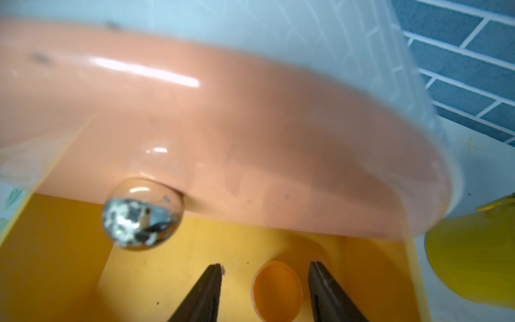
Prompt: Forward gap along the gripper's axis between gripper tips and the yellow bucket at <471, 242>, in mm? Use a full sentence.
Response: Projected onto the approach axis, the distance from the fingertips to the yellow bucket at <471, 242> comes to 76 mm.

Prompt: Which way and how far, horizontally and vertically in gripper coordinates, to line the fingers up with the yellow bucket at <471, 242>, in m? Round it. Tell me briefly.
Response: Shift 0.22 m right and 0.06 m down.

